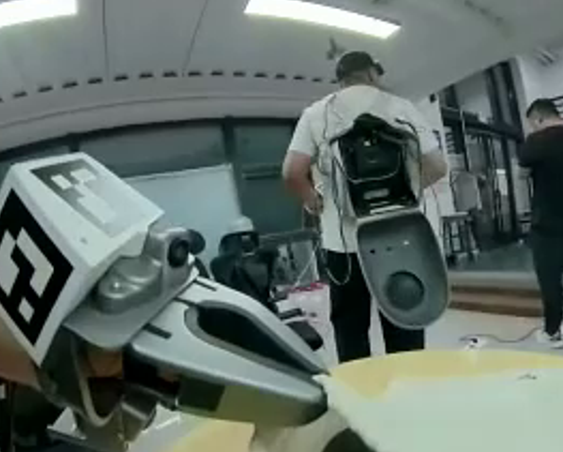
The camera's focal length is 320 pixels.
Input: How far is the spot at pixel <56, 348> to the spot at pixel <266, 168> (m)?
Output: Around 4.18 meters, point to point.
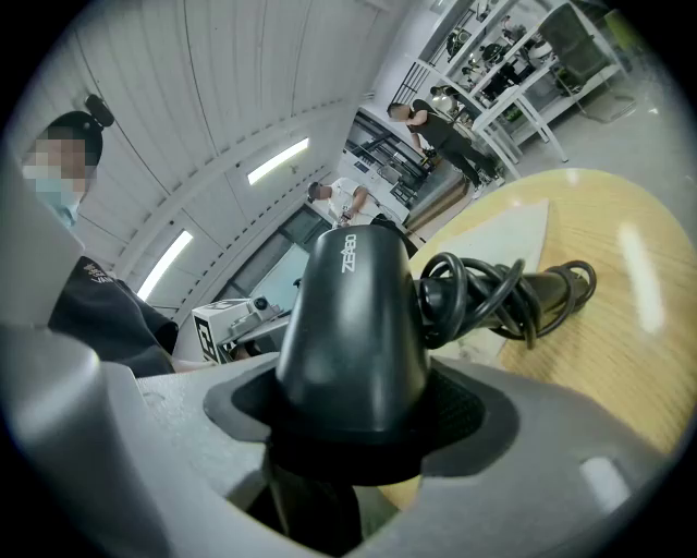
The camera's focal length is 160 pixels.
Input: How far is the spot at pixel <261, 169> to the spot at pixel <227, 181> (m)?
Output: Around 0.63 meters, point to point.
